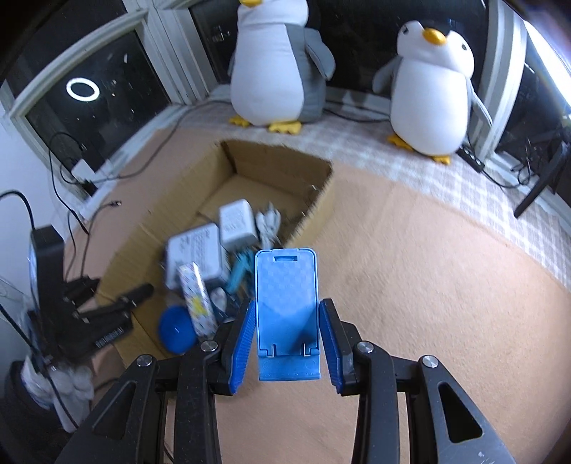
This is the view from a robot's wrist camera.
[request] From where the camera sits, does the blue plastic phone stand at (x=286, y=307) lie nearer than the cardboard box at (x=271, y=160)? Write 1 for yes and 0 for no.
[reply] 1
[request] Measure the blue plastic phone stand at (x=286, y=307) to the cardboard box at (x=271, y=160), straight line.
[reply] Just about 7.3 inches.
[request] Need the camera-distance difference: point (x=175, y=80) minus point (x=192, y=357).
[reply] Around 14.3 inches, I think.
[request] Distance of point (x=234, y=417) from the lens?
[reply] 6.4 inches.
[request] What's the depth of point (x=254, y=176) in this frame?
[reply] That's 11.1 inches.
